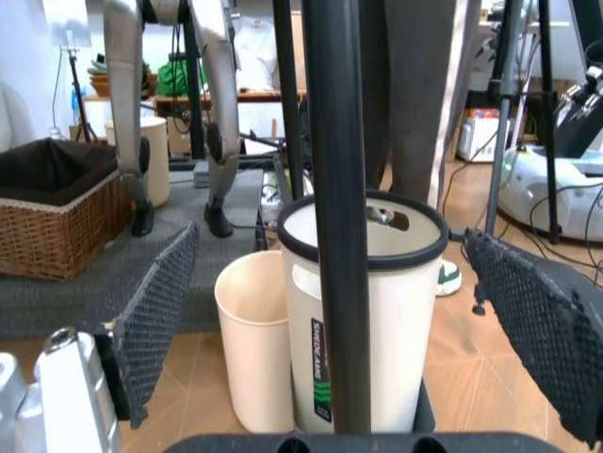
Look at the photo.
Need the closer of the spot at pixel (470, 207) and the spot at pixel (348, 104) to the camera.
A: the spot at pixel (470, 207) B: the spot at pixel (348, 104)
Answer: B
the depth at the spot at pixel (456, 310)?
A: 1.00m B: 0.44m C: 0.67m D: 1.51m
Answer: A
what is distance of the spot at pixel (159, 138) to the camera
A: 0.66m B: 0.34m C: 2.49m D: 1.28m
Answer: D
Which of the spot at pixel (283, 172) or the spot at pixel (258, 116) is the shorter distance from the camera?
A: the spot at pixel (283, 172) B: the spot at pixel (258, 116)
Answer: A
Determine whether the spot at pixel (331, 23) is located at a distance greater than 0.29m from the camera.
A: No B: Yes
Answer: A
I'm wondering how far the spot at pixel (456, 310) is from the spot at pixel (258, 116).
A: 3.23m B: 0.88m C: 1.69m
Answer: C
